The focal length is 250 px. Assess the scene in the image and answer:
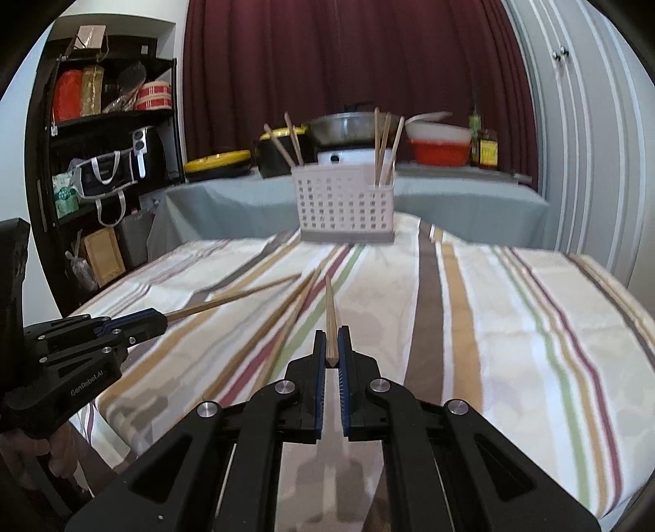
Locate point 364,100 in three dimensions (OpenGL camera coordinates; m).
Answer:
(0.155, 0.791, -0.922)

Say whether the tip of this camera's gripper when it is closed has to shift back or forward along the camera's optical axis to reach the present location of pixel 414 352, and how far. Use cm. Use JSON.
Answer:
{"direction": "forward", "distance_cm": 7.4}

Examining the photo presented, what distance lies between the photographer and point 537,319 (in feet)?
0.679

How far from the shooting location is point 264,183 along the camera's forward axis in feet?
2.459

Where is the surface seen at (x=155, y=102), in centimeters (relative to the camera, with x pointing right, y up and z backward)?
(-88.6, 88.3, -79.7)

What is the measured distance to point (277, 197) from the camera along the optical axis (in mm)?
699

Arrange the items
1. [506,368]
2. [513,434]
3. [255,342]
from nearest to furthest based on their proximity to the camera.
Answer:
[513,434]
[506,368]
[255,342]

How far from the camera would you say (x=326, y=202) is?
1.452ft

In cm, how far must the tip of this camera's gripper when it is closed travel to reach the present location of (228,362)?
13.0

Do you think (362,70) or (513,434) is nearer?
(513,434)

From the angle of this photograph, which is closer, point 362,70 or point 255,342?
point 255,342

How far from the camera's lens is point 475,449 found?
0.043 meters

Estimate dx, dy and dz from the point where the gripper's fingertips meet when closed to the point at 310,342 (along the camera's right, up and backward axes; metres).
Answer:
(-0.021, -0.026, -0.102)

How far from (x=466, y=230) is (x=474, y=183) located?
136mm

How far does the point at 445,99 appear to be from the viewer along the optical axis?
0.816m

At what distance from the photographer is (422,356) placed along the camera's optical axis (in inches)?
7.75

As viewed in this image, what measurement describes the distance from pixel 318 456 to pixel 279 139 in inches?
33.37

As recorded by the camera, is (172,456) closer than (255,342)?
Yes

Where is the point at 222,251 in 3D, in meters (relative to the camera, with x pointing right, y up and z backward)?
(-0.233, 0.052, -0.500)

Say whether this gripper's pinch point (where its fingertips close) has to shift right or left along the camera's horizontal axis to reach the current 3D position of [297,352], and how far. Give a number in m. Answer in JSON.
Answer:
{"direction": "left", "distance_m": 0.031}

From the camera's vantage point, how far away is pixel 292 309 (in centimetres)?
28.4

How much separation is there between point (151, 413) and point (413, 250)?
1.403 ft

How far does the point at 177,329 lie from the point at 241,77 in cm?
136.6

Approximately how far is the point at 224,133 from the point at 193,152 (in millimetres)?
217

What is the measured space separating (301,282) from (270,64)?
1289 mm

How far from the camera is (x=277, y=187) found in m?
0.720

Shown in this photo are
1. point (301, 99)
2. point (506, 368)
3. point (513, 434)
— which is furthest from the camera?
point (301, 99)
